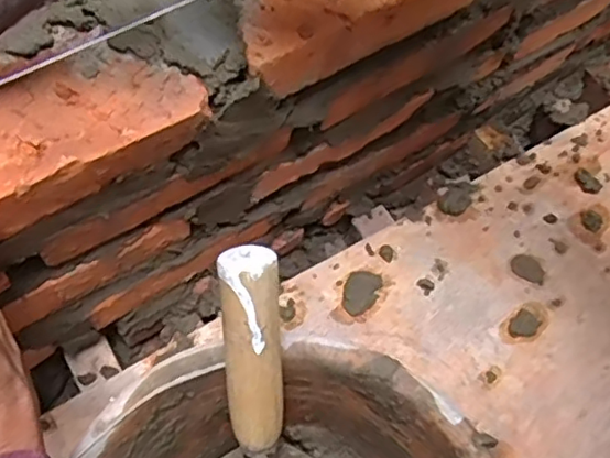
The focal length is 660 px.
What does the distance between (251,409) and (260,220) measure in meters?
0.215

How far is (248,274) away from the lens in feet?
1.129

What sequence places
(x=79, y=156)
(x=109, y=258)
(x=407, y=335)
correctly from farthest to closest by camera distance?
1. (x=407, y=335)
2. (x=109, y=258)
3. (x=79, y=156)

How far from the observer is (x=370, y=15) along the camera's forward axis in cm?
39.0

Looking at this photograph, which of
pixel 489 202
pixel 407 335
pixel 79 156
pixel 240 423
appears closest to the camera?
pixel 79 156

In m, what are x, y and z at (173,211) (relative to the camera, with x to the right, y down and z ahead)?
(-0.092, -0.012, 0.458)

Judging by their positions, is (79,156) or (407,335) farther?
(407,335)

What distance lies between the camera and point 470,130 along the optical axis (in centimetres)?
69.0

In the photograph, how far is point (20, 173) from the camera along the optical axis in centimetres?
32.7

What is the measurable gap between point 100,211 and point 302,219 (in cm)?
25.4

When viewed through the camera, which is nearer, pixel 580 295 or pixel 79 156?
pixel 79 156

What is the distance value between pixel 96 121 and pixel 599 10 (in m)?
0.540

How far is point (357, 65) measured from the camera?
0.442 m

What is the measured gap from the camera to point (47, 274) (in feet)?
1.405

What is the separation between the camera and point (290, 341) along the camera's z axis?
40.9 cm

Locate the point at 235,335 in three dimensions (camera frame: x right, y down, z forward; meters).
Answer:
(-0.038, 0.058, 0.360)

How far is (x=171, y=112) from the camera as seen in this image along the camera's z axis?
14.09 inches

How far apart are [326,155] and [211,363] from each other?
0.200m

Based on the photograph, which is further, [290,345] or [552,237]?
[552,237]

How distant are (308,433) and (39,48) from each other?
0.309 metres

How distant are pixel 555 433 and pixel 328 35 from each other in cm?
38.8

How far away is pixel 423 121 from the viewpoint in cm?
60.6

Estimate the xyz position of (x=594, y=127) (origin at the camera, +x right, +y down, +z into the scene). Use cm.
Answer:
(30.5, -10.8, 70.9)
